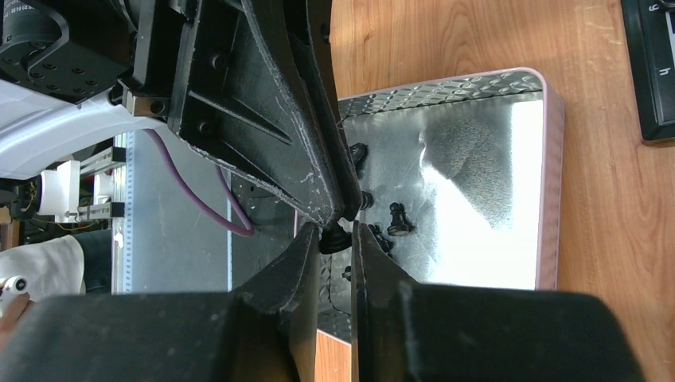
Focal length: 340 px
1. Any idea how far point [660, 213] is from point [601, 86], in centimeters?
Roughly 7.3 centimeters
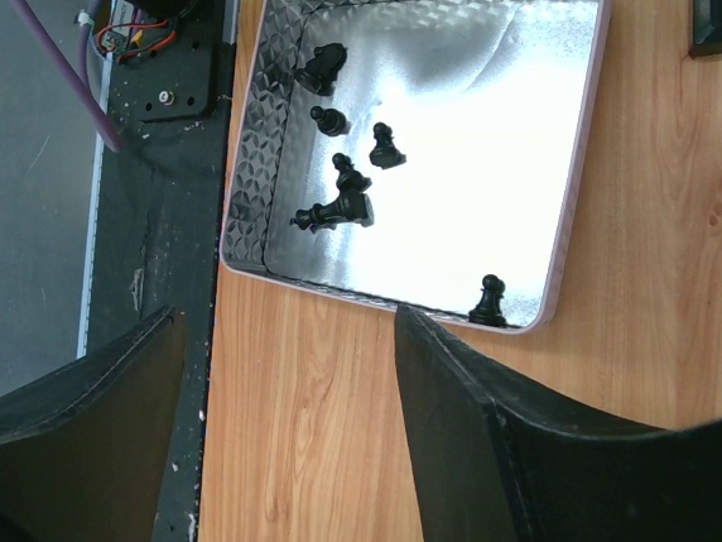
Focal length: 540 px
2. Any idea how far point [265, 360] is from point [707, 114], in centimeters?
Roughly 26.2 centimeters
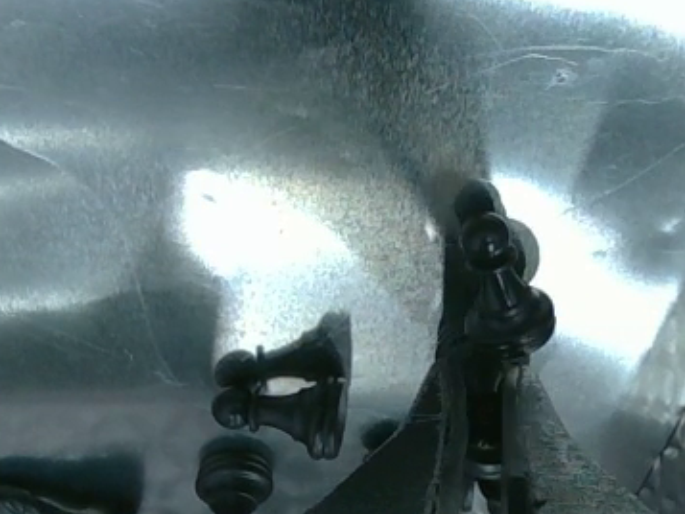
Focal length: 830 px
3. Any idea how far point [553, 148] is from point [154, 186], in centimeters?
Roughly 6.2 centimeters
